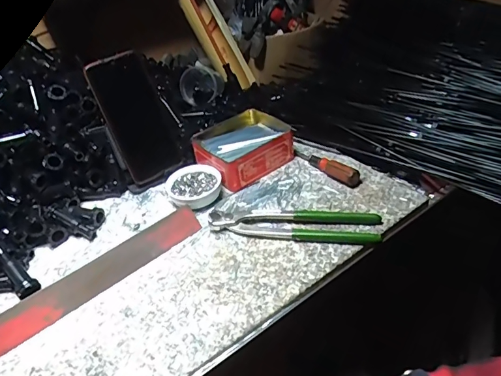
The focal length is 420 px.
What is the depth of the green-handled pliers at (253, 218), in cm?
49.1
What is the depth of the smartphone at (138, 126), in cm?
57.3
